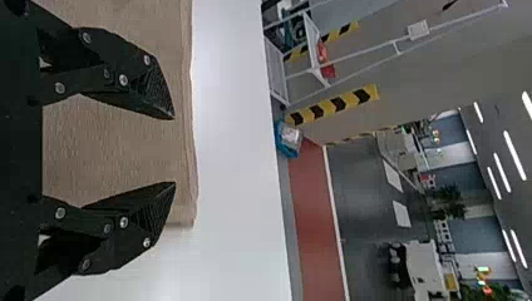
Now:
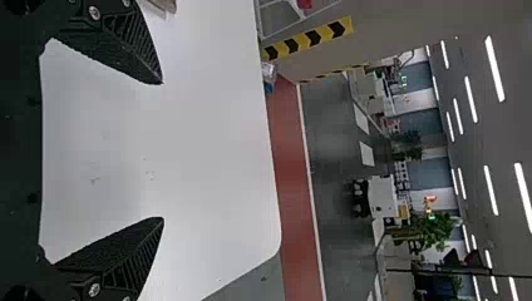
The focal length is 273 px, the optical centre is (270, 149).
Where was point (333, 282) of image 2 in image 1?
out of view
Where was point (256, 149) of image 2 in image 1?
[269, 278]
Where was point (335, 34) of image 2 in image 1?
[360, 100]
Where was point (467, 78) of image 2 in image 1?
[506, 133]
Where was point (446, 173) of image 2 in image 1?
[496, 235]
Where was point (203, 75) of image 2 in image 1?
[206, 207]
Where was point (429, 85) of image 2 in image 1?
[464, 139]
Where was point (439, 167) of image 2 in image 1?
[487, 227]
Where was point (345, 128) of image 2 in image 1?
[376, 187]
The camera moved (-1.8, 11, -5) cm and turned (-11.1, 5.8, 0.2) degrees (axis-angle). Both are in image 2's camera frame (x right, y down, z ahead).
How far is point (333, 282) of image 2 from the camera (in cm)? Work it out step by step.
In image 1: out of view, so can't triangulate
Depth ≈ 322.1 cm
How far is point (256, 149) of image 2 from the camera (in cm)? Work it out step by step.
In image 1: (269, 278)
Lens distortion: small
With the camera's turn undone = (269, 278) rotated by (11.1, -5.8, -0.2) degrees = (243, 219)
Disparity in y = 219 − 149 = 70 px
Pixels from centre = 219 − 149 = 70 px
Depth = (focal length × move down − pixels from centre × move ahead) / disparity = (273 × 11 − 70 × (-5)) / 70 = (3003 − (-350)) / 70 = 3353 / 70 = 47.9 cm
